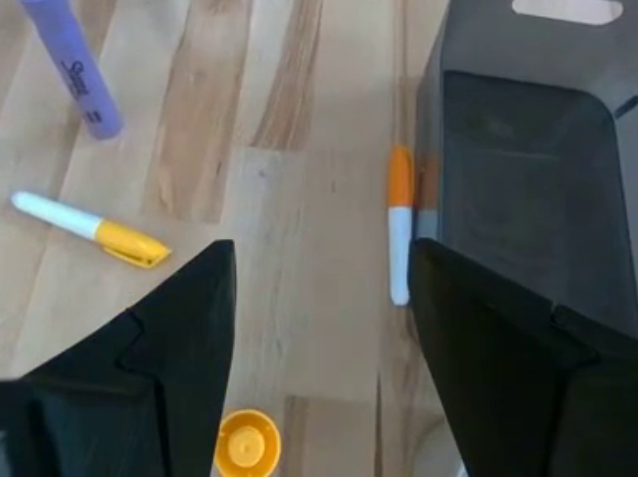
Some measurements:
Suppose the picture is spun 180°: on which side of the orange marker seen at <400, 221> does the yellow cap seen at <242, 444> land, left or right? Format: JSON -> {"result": "right"}
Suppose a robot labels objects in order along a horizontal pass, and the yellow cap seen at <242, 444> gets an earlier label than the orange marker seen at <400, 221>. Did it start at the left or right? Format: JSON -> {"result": "left"}
